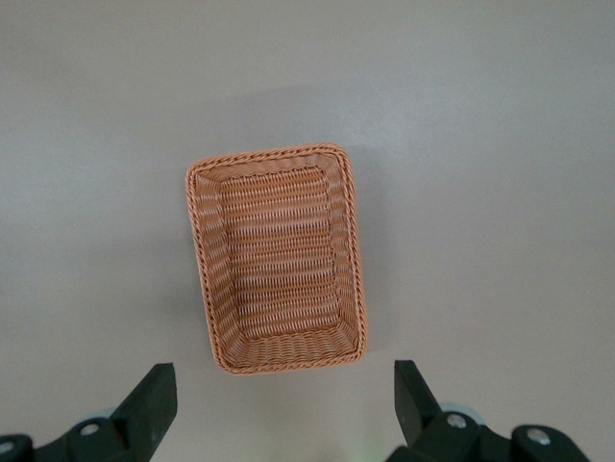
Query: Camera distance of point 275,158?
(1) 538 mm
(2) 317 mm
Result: (1)
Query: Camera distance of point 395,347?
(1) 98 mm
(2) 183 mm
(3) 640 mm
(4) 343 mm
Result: (3)
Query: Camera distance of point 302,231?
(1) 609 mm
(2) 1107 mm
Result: (1)
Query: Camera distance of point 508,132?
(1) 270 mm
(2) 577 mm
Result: (2)
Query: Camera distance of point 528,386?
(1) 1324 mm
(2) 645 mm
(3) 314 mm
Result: (2)
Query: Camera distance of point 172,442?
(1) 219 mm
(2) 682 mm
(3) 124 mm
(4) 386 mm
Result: (2)
